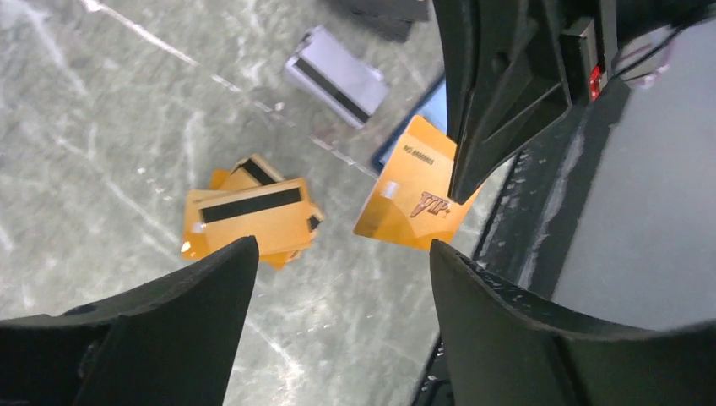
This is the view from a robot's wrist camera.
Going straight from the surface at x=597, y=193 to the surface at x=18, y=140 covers 23.7 in.
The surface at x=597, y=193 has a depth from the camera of 18.6 in.
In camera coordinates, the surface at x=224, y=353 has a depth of 4.5 in.
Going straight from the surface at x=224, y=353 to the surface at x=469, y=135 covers 5.8 in.
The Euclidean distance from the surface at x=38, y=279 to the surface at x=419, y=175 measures 11.4 in.
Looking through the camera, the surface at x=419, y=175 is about 7.3 in away.
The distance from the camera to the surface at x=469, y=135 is 7.3 in.
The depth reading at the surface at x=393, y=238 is 7.6 in.
